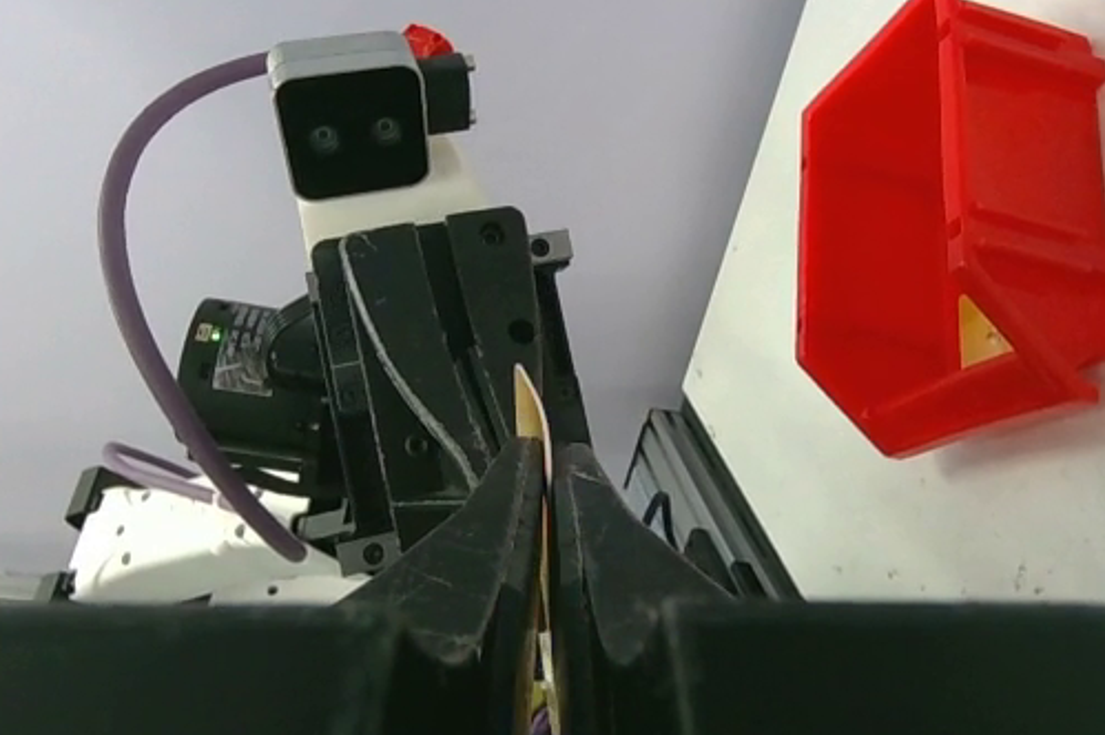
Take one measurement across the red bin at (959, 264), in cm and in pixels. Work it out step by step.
Real size ≈ 17.3 cm
Opposite edges: (963, 1), (963, 432)
Apparent size = 432 − 1 = 431 px
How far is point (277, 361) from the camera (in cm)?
31.1
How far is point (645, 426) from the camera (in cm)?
85.9
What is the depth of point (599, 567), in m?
0.089
